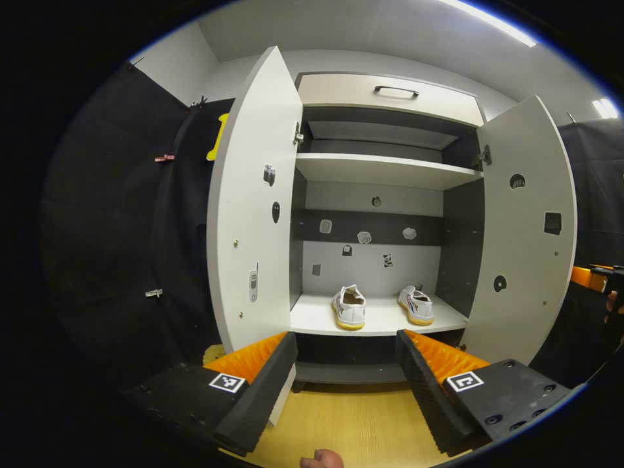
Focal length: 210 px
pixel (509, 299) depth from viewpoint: 9.8 in
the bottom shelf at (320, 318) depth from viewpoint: 19.7 in
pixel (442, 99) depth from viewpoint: 14.2 in
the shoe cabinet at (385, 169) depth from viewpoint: 19.3 in
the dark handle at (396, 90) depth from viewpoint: 15.0 in
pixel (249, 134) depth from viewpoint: 9.0 in
